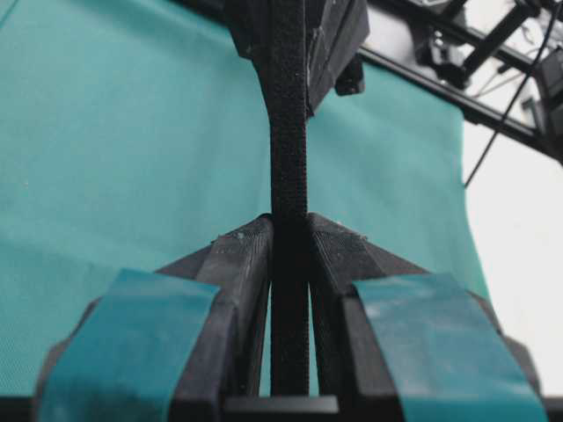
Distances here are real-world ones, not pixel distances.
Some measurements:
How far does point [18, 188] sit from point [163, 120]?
12.7 cm.
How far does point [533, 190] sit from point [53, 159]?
50.2 cm.
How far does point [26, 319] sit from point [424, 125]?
43.6 cm.
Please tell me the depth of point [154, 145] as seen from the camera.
42.4 cm.
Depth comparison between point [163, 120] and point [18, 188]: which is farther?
Point [163, 120].
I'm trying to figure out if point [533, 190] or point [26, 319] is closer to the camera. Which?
Point [26, 319].
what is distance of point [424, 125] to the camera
59.4 cm.
